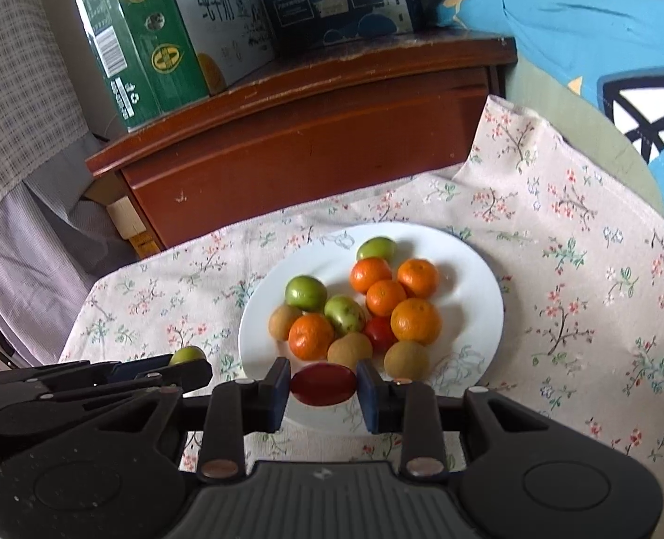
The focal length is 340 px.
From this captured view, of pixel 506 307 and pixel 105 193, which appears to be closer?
pixel 506 307

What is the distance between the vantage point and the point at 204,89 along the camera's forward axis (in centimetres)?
29.2

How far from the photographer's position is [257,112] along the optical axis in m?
0.322

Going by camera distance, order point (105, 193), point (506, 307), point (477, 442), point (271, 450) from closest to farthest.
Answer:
1. point (477, 442)
2. point (271, 450)
3. point (506, 307)
4. point (105, 193)

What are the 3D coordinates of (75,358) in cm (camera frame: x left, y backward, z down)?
(30.1, -31.8, 10.1)

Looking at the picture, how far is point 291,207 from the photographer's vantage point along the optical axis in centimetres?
39.9

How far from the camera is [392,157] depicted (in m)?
0.369

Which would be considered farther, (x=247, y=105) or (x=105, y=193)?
(x=105, y=193)

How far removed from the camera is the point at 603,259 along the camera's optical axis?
21.5 centimetres

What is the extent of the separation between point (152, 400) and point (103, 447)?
2.7 centimetres

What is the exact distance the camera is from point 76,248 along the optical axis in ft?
1.607

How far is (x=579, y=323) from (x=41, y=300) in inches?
30.56

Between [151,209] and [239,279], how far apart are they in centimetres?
15.9

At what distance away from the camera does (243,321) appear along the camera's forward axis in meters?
0.281

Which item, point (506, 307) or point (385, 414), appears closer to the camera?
point (385, 414)

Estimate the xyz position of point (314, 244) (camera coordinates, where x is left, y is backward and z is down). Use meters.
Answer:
(0.016, -0.334, -0.024)

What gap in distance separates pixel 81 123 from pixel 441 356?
75.6 cm

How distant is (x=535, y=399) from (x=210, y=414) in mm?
194

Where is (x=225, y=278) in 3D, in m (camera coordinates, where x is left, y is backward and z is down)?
(0.112, -0.355, 0.009)

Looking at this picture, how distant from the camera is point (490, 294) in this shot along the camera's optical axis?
9.40 inches

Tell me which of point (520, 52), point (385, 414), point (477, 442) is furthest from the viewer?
point (520, 52)

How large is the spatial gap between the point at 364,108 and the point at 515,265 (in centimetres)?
21.1

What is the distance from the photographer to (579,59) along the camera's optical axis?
0.587 ft
